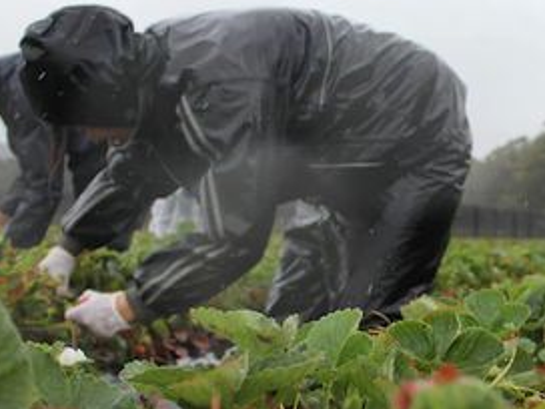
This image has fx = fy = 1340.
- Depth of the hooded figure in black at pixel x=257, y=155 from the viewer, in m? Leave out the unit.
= 2.645
